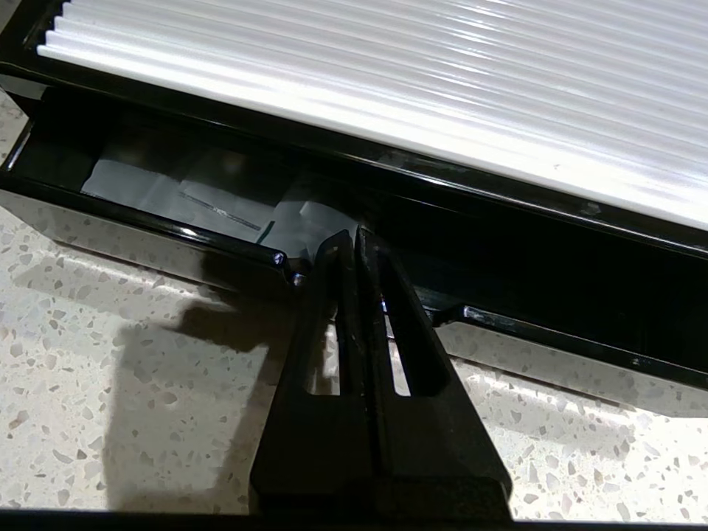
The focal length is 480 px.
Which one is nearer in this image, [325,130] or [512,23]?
[325,130]

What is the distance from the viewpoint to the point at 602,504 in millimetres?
161

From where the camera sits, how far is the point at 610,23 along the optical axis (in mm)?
141

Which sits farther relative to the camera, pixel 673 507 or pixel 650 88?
pixel 673 507

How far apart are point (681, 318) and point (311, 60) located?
13.2cm

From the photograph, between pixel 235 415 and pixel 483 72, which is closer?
pixel 483 72

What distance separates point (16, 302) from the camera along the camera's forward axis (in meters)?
0.16

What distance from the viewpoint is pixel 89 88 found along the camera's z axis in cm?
11.2

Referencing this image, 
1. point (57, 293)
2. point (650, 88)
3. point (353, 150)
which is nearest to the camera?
point (353, 150)

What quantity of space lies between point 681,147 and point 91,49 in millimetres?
152

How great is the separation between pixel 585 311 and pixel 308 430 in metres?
0.12

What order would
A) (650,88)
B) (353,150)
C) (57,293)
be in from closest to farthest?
1. (353,150)
2. (650,88)
3. (57,293)

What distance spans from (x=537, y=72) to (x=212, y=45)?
86mm

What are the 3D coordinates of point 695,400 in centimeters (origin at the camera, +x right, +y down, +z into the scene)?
(8.7, 3.5, 12.8)

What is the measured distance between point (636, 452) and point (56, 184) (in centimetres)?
20.7

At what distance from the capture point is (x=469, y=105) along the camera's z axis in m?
0.12

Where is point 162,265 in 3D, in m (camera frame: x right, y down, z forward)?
(-0.060, 0.000, 0.145)

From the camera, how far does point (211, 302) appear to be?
0.542 ft

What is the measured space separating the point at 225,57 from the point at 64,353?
0.11 m

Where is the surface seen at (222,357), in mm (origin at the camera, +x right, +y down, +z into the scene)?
(-45, 31, 160)

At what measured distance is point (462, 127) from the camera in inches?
4.76

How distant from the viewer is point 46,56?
11.3 cm

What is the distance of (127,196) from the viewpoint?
0.15 meters
